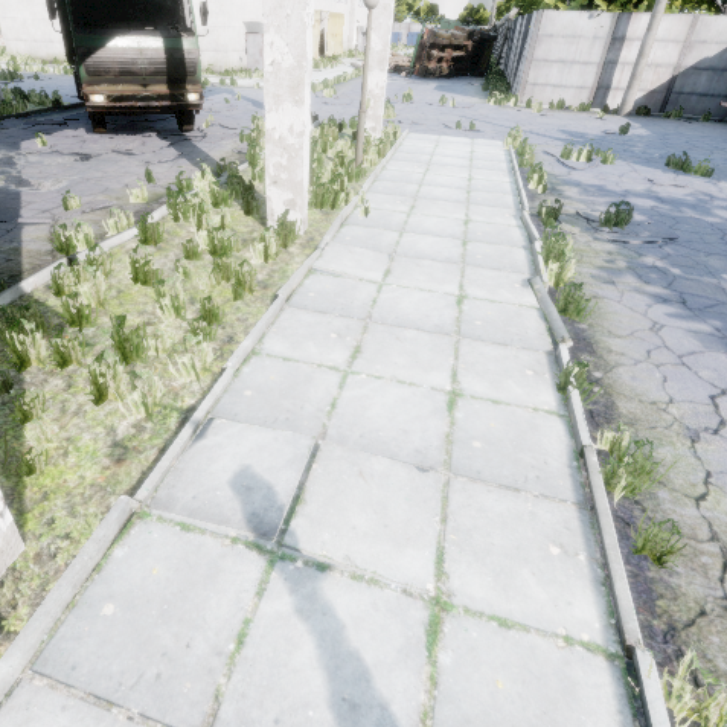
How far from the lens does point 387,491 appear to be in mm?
3637

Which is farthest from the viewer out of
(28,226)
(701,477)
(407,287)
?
(28,226)

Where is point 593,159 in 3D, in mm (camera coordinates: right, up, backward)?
(6199, 5616, -13515)

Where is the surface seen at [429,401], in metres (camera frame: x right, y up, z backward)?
(0.57, -0.32, -4.53)

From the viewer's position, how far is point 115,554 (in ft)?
9.92

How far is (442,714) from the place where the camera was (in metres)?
2.62

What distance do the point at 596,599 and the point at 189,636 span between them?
237 centimetres

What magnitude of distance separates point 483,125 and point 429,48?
17878 millimetres

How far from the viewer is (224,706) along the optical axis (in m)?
2.50

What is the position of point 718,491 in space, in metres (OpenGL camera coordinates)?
(2.61, -0.92, -4.03)

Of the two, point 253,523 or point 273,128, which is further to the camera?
point 273,128

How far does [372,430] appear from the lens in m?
4.15

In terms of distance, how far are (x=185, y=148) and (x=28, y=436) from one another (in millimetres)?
10465

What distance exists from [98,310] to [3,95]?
17.5 metres

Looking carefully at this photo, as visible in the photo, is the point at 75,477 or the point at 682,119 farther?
the point at 682,119

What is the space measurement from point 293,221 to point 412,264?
74.8 inches

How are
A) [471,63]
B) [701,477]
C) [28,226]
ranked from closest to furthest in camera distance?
[701,477], [28,226], [471,63]

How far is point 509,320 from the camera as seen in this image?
19.2 feet

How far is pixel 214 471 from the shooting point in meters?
3.59

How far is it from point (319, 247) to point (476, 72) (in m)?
35.4

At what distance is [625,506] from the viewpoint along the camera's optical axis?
3.81m

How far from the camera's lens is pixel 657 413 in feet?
15.5

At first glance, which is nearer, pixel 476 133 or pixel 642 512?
pixel 642 512
